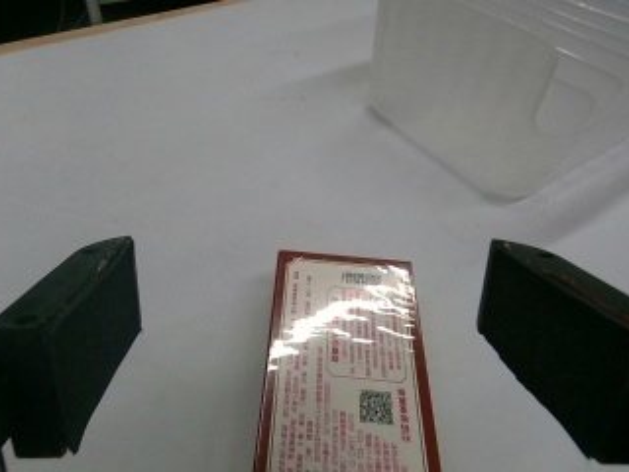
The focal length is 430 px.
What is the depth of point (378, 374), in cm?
15.1
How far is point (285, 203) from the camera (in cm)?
24.3
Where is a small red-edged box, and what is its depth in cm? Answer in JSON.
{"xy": [346, 421], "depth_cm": 14.0}
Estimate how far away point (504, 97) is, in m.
0.21
